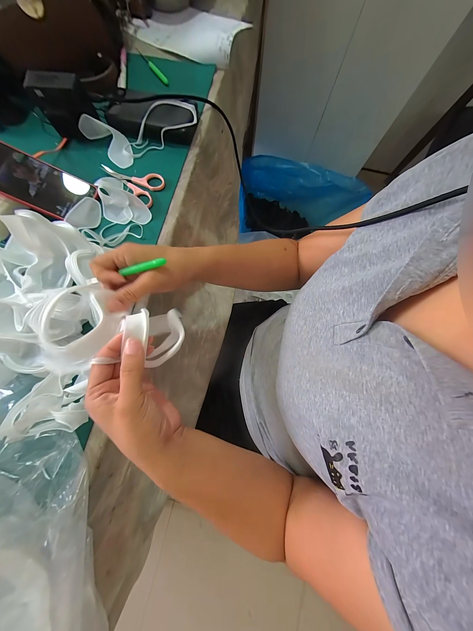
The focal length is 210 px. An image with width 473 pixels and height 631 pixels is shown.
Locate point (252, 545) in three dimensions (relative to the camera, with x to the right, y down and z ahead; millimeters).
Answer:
(18, 264, 241)

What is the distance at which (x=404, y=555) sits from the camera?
13.0 cm

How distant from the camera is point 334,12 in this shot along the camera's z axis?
62.5 cm

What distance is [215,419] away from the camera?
0.415m

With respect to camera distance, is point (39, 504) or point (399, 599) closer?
point (399, 599)

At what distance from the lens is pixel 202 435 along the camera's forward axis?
0.798 feet

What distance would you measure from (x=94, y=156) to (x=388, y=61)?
3.448ft

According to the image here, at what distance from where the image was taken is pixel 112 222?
0.350m

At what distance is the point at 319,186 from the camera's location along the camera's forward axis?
92.1 centimetres

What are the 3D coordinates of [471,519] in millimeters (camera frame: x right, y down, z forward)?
(127, 110, 116)

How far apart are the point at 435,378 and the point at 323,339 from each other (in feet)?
0.354

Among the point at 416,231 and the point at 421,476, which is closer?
the point at 421,476

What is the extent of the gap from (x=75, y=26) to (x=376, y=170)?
143.1 cm

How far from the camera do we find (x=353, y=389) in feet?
0.595

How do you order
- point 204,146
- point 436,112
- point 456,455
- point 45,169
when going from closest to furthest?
point 456,455, point 45,169, point 204,146, point 436,112

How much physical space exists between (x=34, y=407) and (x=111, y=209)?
0.316 meters

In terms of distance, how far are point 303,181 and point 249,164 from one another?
25.1 centimetres

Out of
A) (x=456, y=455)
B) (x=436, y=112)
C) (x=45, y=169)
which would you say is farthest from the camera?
(x=436, y=112)

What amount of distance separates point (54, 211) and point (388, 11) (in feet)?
3.378

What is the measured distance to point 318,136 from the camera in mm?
1008

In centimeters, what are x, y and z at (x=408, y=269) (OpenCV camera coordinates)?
(12.6, -3.4, 15.6)

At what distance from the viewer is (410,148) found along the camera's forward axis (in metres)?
1.128

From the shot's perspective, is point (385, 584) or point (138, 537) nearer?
point (385, 584)
